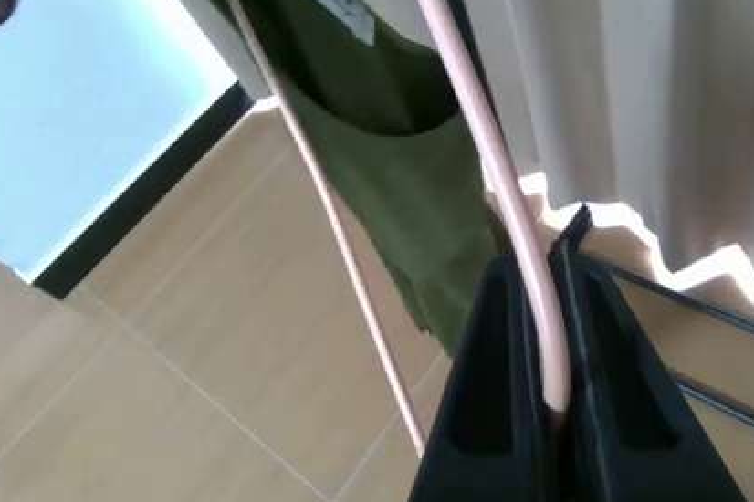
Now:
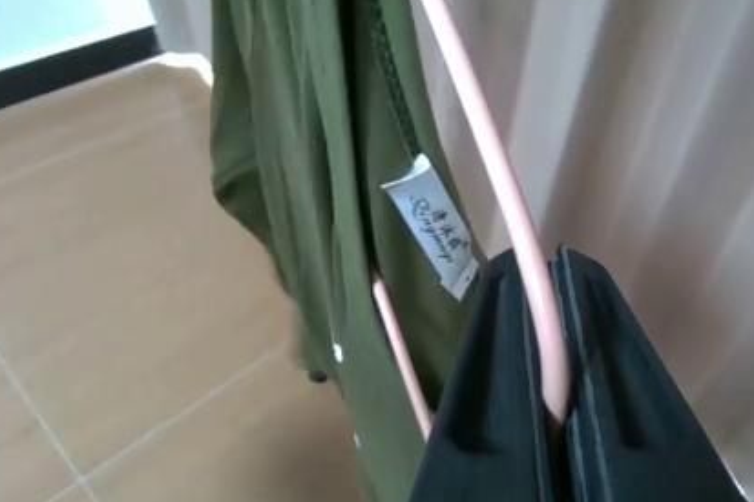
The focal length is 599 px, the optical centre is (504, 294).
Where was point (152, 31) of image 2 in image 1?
[238, 86]
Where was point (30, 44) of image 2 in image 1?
[153, 142]
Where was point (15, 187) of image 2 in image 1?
[189, 269]
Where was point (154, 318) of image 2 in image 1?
[337, 346]
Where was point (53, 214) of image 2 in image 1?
[226, 282]
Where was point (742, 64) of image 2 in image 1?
out of view
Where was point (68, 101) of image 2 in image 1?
[199, 178]
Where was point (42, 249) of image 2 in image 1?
[229, 315]
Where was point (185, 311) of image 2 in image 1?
[359, 331]
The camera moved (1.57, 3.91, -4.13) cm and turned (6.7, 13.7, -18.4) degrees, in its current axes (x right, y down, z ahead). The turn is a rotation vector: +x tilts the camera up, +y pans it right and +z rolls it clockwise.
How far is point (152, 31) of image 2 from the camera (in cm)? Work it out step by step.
In image 1: (238, 86)
Lens distortion: too large to triangulate
Estimated depth ≈ 170.8 cm
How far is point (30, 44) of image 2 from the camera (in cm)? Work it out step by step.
In image 1: (153, 142)
Lens distortion: too large to triangulate
Estimated depth ≈ 155.7 cm
